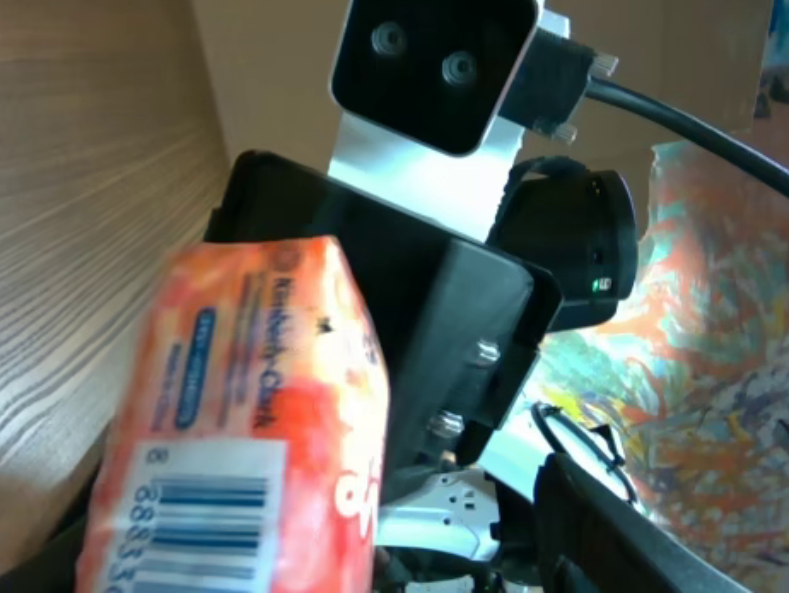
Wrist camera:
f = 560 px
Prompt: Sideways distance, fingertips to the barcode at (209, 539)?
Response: 1.5 centimeters to the left

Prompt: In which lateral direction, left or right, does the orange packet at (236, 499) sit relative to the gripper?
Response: left

